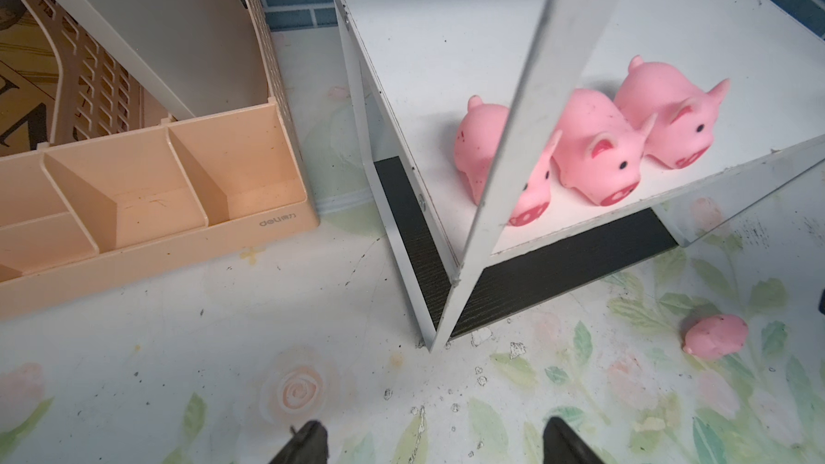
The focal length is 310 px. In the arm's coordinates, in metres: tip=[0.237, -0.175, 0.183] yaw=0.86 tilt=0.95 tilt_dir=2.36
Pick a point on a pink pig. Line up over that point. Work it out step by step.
Pink pig: pixel (657, 90)
Spot straight below the gripper: (411, 420)
Error right in the picture ≈ 0.095 m
Error up in the picture ≈ 0.118 m
Picture right, in the arm's axes = (cos(yaw), sin(yaw)) = (cos(0.86), sin(0.86)) = (0.652, 0.758)
Picture up, in the arm's axes = (-sin(yaw), cos(yaw)) = (-0.758, 0.652)
Move = error right * picture right + error up * picture up = 0.095 * (0.652, 0.758) + 0.118 * (-0.758, 0.652) = (-0.028, 0.149) m
Target = tip + move = (0.237, -0.175) + (-0.028, 0.149) = (0.209, -0.026) m
Length of the move = sqrt((-0.028)^2 + 0.149^2) = 0.152 m
Lined up already (within 0.02 m)? 0.152 >= 0.02, so no
